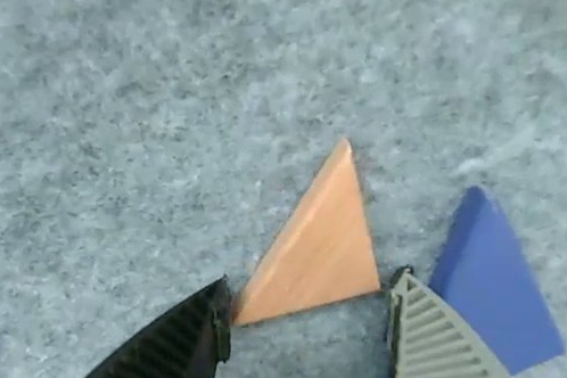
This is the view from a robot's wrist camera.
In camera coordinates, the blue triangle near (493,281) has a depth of 10 centimetres.
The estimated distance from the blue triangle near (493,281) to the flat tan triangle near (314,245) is 4 centimetres.
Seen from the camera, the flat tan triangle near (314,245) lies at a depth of 11 centimetres.
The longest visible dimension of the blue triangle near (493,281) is 4 centimetres.
